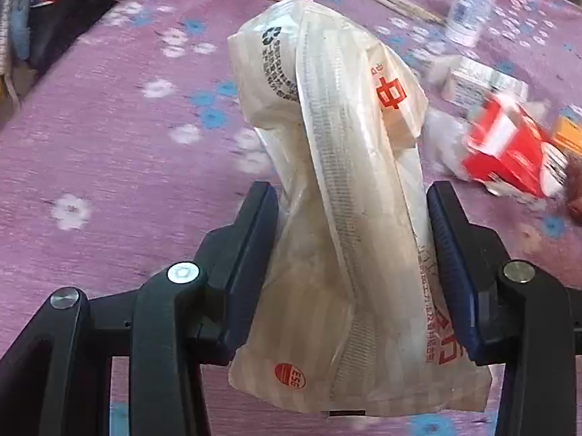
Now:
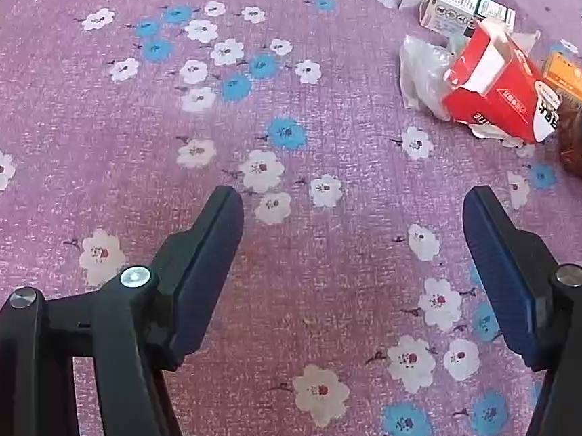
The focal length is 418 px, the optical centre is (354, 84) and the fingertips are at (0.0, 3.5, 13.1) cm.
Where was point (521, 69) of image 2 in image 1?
[529, 133]
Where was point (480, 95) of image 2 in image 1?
[493, 156]
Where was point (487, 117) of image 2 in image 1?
[500, 175]
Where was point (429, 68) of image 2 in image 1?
[450, 135]
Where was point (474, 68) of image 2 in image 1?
[488, 134]
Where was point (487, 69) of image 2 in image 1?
[500, 134]
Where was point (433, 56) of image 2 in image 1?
[454, 125]
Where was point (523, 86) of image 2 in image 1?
[531, 148]
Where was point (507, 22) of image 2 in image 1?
[519, 93]
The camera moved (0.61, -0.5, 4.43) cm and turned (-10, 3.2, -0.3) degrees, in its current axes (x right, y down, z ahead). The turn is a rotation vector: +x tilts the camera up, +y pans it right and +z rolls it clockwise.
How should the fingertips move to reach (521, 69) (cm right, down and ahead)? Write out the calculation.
In image 1: (529, 133)
Lens distortion: too large to triangulate
Estimated depth ≈ 25.4 cm
Right of the camera ≈ 10.8 cm
Down from the camera ≈ -1.0 cm
From the fingertips = (right, down, depth) − fingertips = (10.8, -1.0, 25.4) − (0.0, 3.5, 13.1) = (10.8, -4.5, 12.3) cm
Would closing now pinch that exact spot? no
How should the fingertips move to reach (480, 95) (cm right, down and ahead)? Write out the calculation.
In image 1: (493, 156)
Lens distortion: too large to triangulate
Estimated depth ≈ 24.3 cm
Right of the camera ≈ 7.6 cm
Down from the camera ≈ 0.6 cm
From the fingertips = (right, down, depth) − fingertips = (7.6, 0.6, 24.3) − (0.0, 3.5, 13.1) = (7.6, -2.9, 11.2) cm
Would closing now pinch that exact spot? no
